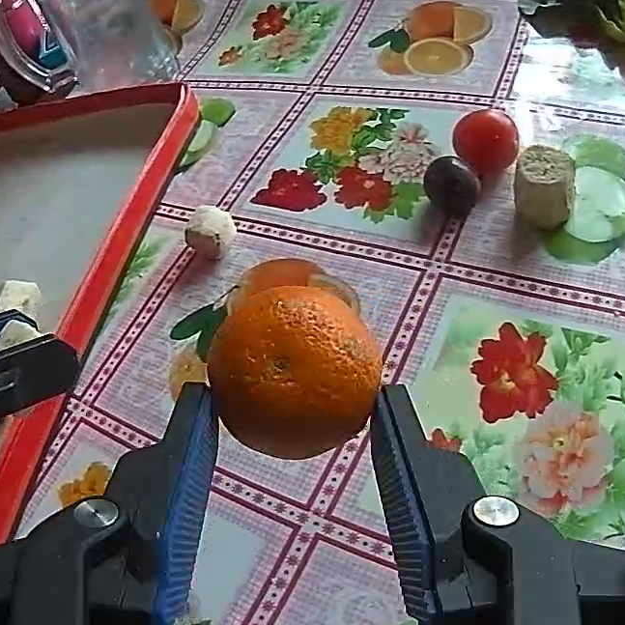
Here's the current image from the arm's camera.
Question: is the large orange seen at (293, 359) thinner than 0.015 meters across
a. No
b. Yes
Answer: a

Question: How far from the camera would you say the dark fruit seen at (454, 189) is?
a. 0.261 meters
b. 0.130 meters
Answer: a

Question: How distant is the small red fruit seen at (486, 137) from the dark fruit seen at (454, 189)?
a. 0.072 meters
b. 0.032 meters
c. 0.048 meters
Answer: b

